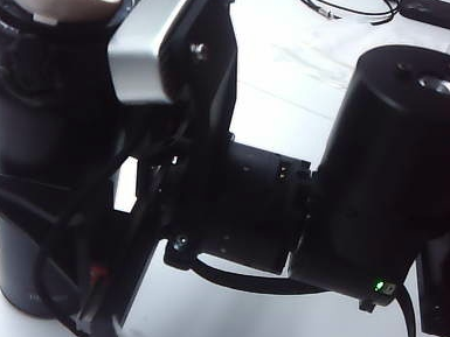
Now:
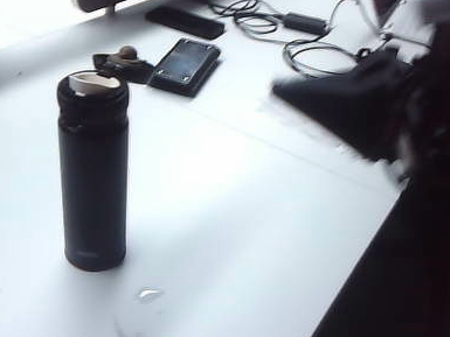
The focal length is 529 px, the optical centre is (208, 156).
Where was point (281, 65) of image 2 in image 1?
[293, 1]
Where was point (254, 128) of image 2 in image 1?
[276, 84]
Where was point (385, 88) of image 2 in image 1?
out of view
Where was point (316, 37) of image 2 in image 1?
out of view
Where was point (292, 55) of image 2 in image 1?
out of view
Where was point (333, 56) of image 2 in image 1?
out of view
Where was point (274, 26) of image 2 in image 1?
out of view
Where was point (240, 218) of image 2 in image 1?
hidden
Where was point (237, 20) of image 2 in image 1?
out of view
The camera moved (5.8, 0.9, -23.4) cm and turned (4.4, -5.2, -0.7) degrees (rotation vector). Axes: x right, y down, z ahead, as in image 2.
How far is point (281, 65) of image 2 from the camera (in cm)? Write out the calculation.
In image 1: (293, 1)
Lens distortion: small
With the camera's turn undone = (293, 1) rotated by (-4.4, 5.2, 0.7) degrees = (343, 43)
Disparity in x = 343 - 281 = 62 px
Pixels from centre = 343 - 208 = 135 px
Depth = (focal length * move right - pixels from centre * move ahead) / disparity = (529 * 5.8 - 135 * (-23.4)) / 62 = (3068.2 - (-3159)) / 62 = 6227.2 / 62 = 100.4 cm
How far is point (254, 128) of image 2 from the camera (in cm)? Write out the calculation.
In image 1: (276, 84)
Lens distortion: small
With the camera's turn undone = (276, 84) rotated by (-4.4, 5.2, 0.7) degrees = (325, 125)
Disparity in x = 325 - 254 = 71 px
Pixels from centre = 325 - 208 = 117 px
Depth = (focal length * move right - pixels from centre * move ahead) / disparity = (529 * 5.8 - 117 * (-23.4)) / 71 = (3068.2 - (-2737.8)) / 71 = 5806 / 71 = 81.8 cm
